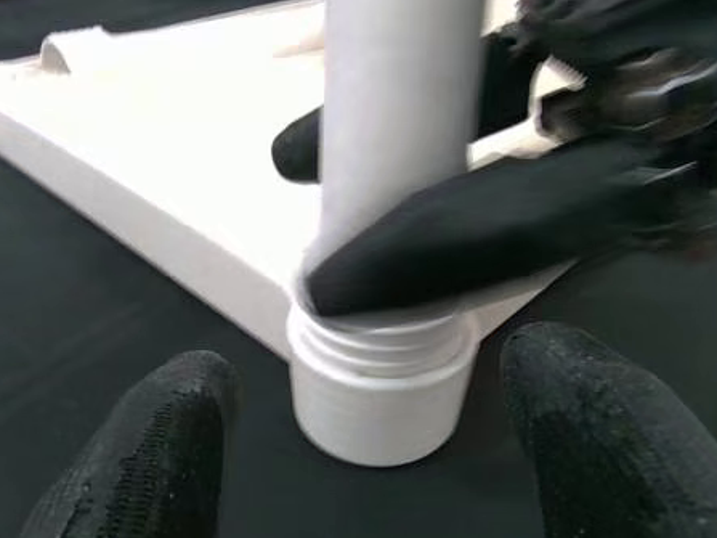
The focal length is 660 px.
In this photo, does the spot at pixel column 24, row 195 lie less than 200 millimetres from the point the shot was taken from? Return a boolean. False
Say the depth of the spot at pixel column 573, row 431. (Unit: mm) Approx. 77 millimetres.
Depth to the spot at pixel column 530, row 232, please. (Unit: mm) Approx. 127 millimetres.
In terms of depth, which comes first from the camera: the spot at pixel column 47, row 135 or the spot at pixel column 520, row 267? The spot at pixel column 520, row 267.
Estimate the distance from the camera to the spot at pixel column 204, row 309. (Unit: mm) Approx. 272 millimetres.
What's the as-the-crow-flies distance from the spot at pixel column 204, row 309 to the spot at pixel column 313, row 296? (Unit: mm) Approx. 139 millimetres.
